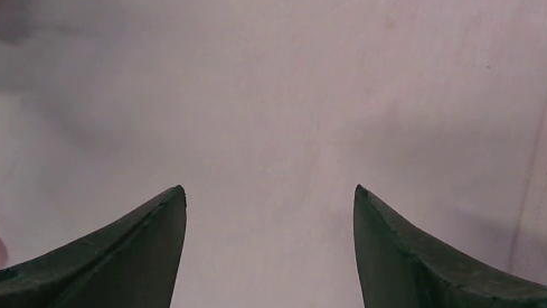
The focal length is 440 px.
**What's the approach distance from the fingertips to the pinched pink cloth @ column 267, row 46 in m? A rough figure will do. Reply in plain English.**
That'd be 0.11 m.

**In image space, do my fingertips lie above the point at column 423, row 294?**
Yes.

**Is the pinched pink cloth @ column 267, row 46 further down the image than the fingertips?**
No.

